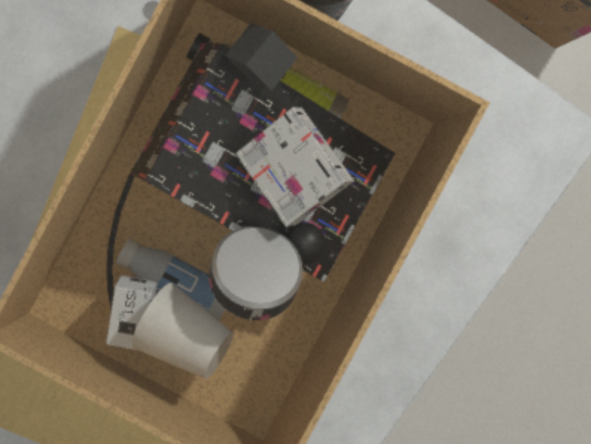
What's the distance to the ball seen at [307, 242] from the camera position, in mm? 1058
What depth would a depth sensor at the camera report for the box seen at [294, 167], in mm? 1016
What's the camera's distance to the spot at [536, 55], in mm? 1903
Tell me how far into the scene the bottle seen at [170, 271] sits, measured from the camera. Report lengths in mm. 1158
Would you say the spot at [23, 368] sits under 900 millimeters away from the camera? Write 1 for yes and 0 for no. 0
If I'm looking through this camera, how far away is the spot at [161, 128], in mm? 1061
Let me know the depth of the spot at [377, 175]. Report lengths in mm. 1118
